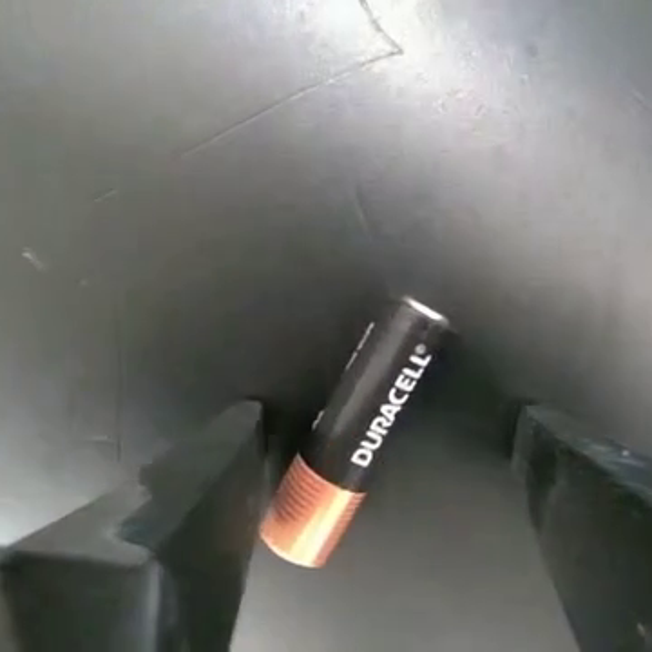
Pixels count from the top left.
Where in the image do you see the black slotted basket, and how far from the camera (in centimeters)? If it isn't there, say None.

None

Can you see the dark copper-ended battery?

yes

